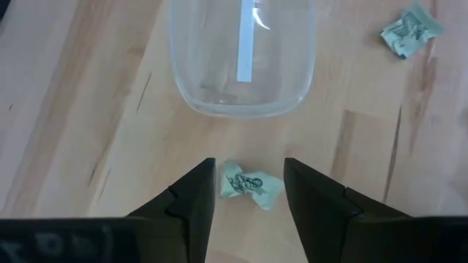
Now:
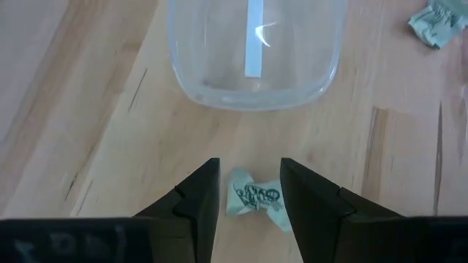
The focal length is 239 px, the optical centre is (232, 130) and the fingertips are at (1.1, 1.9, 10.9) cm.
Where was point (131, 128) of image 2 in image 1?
[139, 127]
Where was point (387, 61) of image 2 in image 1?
[359, 68]
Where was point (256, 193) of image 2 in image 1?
[244, 181]
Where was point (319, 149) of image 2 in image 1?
[298, 145]
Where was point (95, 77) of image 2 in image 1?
[105, 80]
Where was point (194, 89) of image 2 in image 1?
[192, 100]
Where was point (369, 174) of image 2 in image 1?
[336, 167]
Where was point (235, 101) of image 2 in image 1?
[227, 111]
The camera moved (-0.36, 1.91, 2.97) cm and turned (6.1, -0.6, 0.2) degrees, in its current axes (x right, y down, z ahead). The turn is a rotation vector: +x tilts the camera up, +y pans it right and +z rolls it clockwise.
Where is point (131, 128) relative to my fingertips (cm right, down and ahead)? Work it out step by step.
In image 1: (139, 127)
Lens distortion: small
Without the rotation = (139, 127) rotated by (-6.1, 0.6, -0.2) degrees = (142, 153)
Shift in y = 153 - 128 = 25 px
Pixels from centre = 153 - 130 = 23 px
Depth = (focal length · move down - pixels from centre · move ahead) / shift = (239 · 1.91 - 23 · 2.97) / 25 = (456.49 - 68.31) / 25 = 388.18 / 25 = 15.5 cm
Right of the camera = (x - centre x) · depth / focal length = (131 - 232) · 15.5 / 239 = -6.6 cm
Down from the camera = (y - centre y) · depth / focal length = (128 - 130) · 15.5 / 239 = -0.1 cm
Offset = (right, down, depth) - fingertips = (-6.6, -0.1, 15.5) - (1.1, 1.9, 10.9) = (-7.7, -2.0, 4.6) cm
Between the fingers? no
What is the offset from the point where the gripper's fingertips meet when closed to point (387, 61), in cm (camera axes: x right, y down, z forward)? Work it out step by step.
In image 1: (359, 68)
Lens distortion: small
Without the rotation = (359, 68) rotated by (-6.1, 0.6, -0.2) degrees = (359, 94)
Shift in y = 94 - 61 = 33 px
Pixels from centre = 94 - 130 = -36 px
Depth = (focal length · move down - pixels from centre · move ahead) / shift = (239 · 1.91 - (-36) · 2.97) / 33 = (456.49 - (-106.92)) / 33 = 563.41 / 33 = 17.1 cm
Right of the camera ≈ 11.3 cm
Down from the camera ≈ -5.0 cm
Offset = (right, down, depth) - fingertips = (11.3, -5.0, 17.1) - (1.1, 1.9, 10.9) = (10.2, -6.9, 6.2) cm
Between the fingers? no
